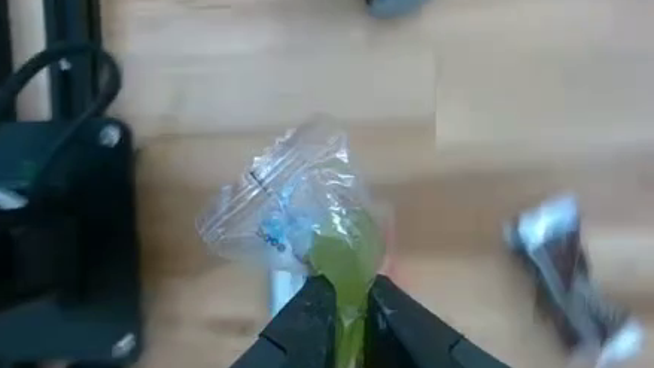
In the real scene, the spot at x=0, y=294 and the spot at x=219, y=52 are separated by six inches, point to point.
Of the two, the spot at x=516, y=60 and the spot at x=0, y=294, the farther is the spot at x=516, y=60.
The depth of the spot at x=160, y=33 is ten inches.
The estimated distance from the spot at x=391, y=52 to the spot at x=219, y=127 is four inches.
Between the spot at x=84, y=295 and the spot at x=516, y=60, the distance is nine inches.
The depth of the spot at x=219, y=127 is ten inches.
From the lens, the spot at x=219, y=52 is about ten inches away.
